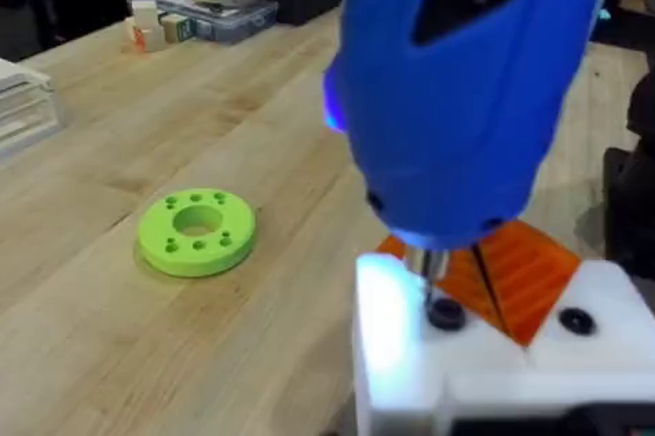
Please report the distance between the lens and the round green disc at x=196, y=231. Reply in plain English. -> The range from the camera to the round green disc at x=196, y=231 is 40.3 cm.
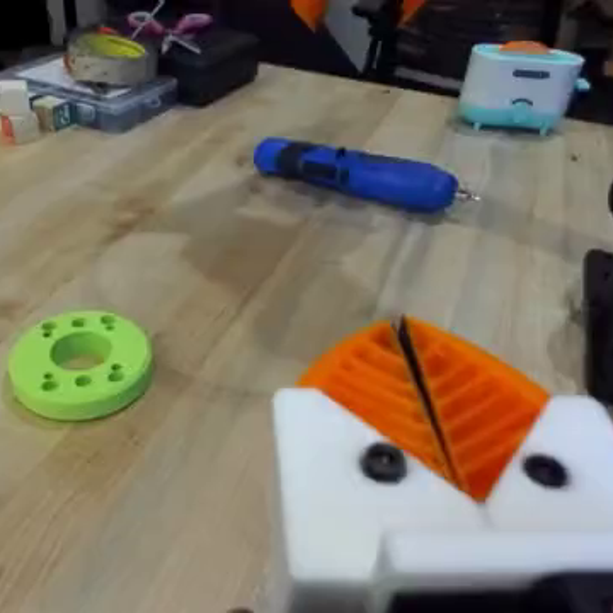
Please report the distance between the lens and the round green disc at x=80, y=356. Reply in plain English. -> The range from the camera to the round green disc at x=80, y=356 is 41.0 cm.
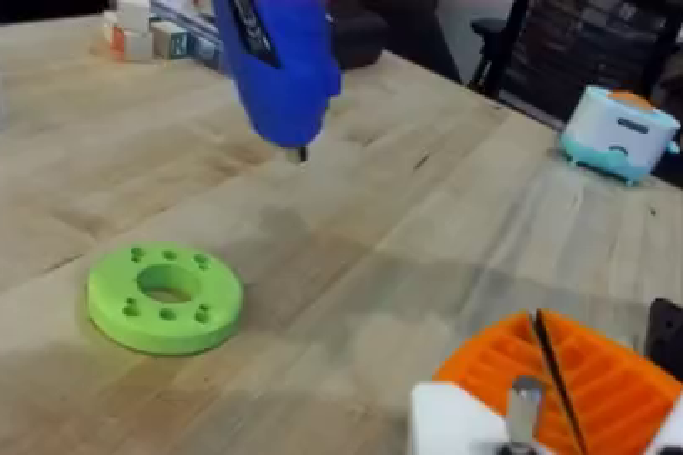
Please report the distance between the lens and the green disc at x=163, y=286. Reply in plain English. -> The range from the camera to the green disc at x=163, y=286 is 38.4 cm.
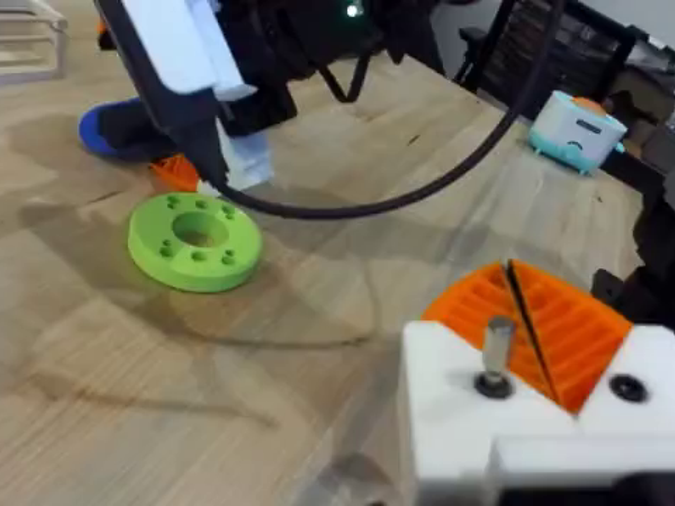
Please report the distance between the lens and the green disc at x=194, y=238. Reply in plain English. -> The range from the camera to the green disc at x=194, y=238 is 37.3 cm.
